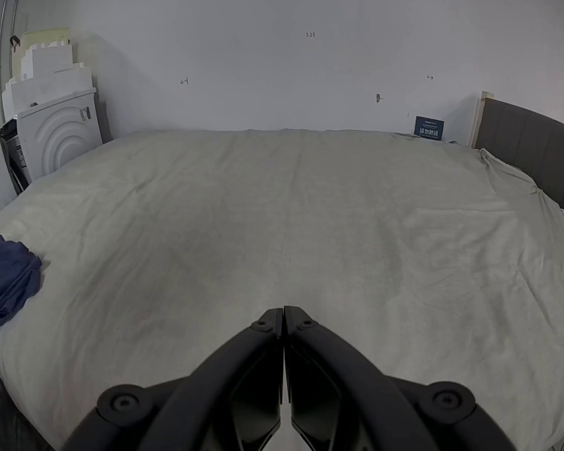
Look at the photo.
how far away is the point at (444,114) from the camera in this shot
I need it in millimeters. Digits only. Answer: 899
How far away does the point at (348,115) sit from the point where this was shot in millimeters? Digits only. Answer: 992
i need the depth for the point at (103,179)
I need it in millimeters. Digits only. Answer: 547
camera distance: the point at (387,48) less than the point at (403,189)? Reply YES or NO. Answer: NO
